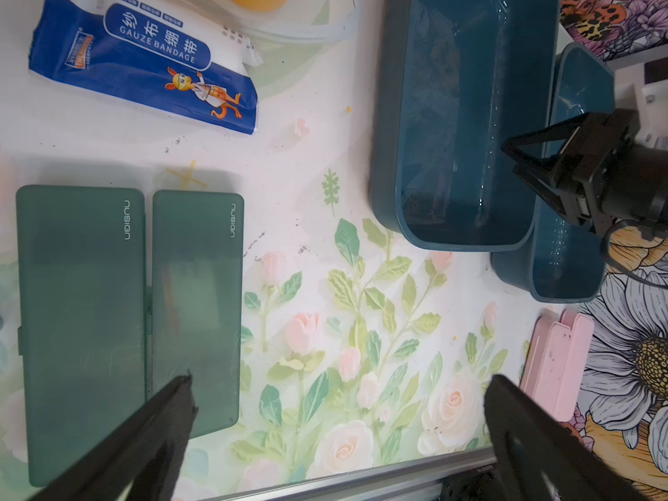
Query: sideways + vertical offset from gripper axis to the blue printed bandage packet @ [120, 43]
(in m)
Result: Left: 0.149 m and up: 0.097 m
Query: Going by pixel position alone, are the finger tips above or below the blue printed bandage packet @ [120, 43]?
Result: Below
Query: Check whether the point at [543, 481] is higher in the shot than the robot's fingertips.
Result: No
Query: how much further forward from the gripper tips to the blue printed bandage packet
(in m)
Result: About 0.170 m
